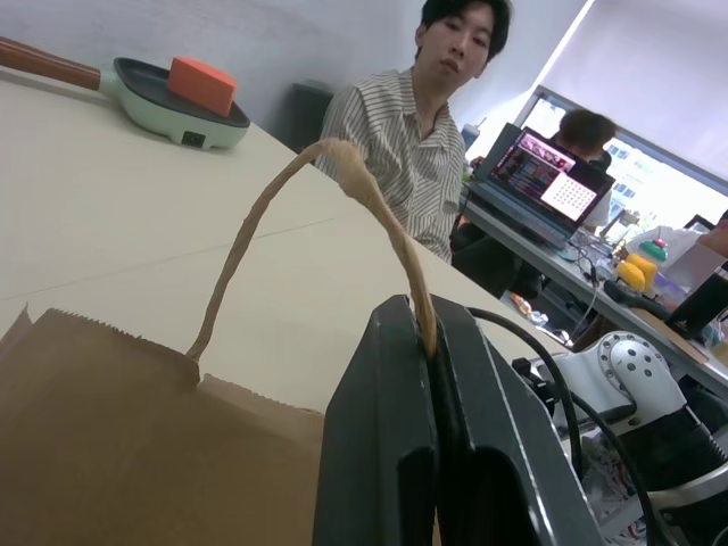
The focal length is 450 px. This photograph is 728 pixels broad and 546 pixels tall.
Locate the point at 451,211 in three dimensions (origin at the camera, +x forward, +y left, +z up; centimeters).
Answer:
(124.2, -25.3, 18.0)

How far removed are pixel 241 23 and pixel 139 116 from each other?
38.0 cm

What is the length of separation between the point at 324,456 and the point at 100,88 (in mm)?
660

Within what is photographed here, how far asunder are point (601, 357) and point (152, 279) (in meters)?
0.36

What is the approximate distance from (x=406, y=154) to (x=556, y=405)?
814mm

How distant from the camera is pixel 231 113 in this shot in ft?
2.27

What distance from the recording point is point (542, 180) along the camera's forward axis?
1.45m

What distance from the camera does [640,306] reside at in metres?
1.20

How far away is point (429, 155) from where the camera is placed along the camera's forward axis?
1.11 meters

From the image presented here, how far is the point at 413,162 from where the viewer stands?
109.3 cm

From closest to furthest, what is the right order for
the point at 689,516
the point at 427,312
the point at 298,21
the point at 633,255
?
the point at 427,312 → the point at 689,516 → the point at 298,21 → the point at 633,255

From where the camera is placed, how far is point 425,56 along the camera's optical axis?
3.321 ft

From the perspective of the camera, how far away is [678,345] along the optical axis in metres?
1.08

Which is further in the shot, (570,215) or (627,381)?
(570,215)

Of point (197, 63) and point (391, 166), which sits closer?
point (197, 63)

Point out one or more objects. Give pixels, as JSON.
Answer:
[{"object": "cord handles", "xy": [358, 180]}]

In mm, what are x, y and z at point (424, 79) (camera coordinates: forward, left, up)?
(1034, -151, 459)

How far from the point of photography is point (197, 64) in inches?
26.25
